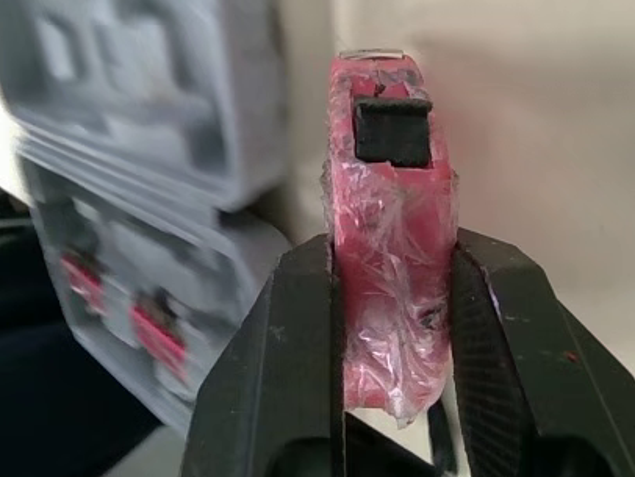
Find the difference in distance from the camera, pixel 38,216 versus pixel 390,2. A rough figure will do. Answer in a sentence.
The distance from the camera to pixel 38,216 minus the distance to pixel 390,2 comes out to 199mm.

Find the difference in distance from the camera, pixel 238,252 versus pixel 423,335. A rough figure will do. Answer in a sentence.
The distance from the camera to pixel 238,252 minus the distance to pixel 423,335 comes out to 77mm.

Find the difference in distance from the camera, pixel 166,166 versus pixel 446,369. A rough figure will do. Answer in a sentence.
The distance from the camera to pixel 166,166 minus the distance to pixel 446,369 comes out to 99mm.

Given 600mm, is pixel 85,207 nearer the camera than that?
Yes

Find the real distance, not the image one, between pixel 38,216 and pixel 238,252. A rough figure will do. Answer in a sentence.
The Euclidean distance from pixel 38,216 to pixel 238,252 measures 191mm.

Now find how far pixel 446,369 is from pixel 390,2. A rough figure will do. Answer in a sentence.
As the crow flies, pixel 390,2 to pixel 446,369 is 70mm.

